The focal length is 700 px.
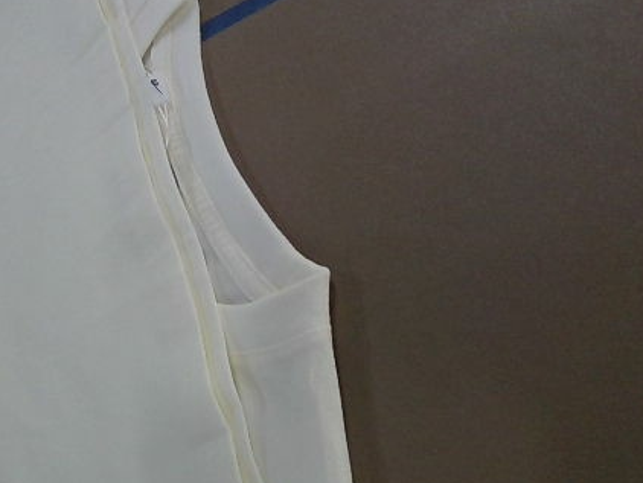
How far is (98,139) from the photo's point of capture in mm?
350

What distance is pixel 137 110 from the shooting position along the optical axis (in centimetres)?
34.5

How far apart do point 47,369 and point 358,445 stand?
0.154m

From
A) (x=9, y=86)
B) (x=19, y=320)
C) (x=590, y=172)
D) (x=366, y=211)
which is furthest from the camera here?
(x=9, y=86)

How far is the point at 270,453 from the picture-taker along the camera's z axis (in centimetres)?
27.1

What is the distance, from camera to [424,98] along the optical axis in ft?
0.954

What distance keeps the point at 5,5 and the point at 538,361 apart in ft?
1.195

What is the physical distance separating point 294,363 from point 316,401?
17 millimetres

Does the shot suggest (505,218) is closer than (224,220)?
Yes

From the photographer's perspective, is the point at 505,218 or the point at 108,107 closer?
the point at 505,218

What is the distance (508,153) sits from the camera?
0.272 meters

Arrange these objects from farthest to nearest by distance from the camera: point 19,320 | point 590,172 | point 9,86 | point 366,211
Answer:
point 9,86 > point 19,320 > point 366,211 > point 590,172

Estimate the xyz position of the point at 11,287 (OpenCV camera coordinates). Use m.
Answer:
(-0.156, 0.023, 0.346)

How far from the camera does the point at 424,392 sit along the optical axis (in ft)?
0.854

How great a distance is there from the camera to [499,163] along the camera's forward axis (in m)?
0.272

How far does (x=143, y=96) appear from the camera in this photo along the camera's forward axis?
0.347m

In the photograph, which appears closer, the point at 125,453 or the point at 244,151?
the point at 125,453

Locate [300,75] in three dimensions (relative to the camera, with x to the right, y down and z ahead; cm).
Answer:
(-0.9, -7.5, 31.7)

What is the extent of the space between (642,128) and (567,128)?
0.024m

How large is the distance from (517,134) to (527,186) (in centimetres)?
2.1

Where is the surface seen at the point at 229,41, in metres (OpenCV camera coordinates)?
(-0.045, -0.098, 0.338)

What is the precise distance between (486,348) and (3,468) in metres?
0.224

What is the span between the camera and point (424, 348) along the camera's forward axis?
0.868 ft
